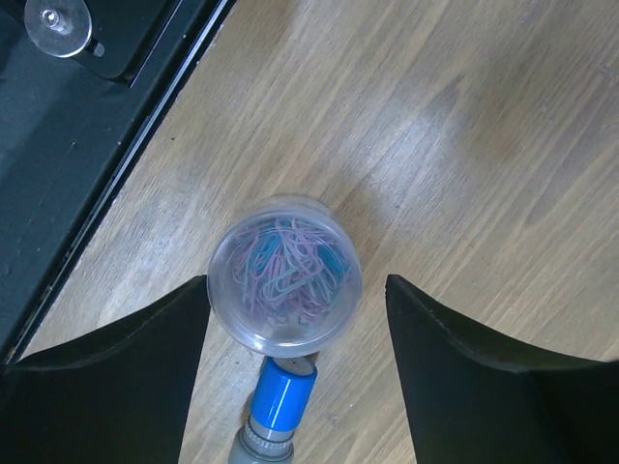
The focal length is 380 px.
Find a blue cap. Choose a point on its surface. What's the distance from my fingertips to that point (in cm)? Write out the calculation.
Where the fingertips would meet: pixel (296, 284), depth: about 14.9 cm
Blue cap: pixel (286, 381), depth: about 18.1 cm
Ahead = object depth - fingertip depth = 18.1 - 14.9 = 3.2 cm
Right of the fingertips: about -0.6 cm
Down from the fingertips: about 5.1 cm
Distance = sqrt(ahead^2 + right^2 + down^2) = sqrt(3.2^2 + (-0.6)^2 + 5.1^2) = 6.1 cm
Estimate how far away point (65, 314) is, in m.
0.20
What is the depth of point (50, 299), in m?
0.20
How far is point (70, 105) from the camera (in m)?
0.18
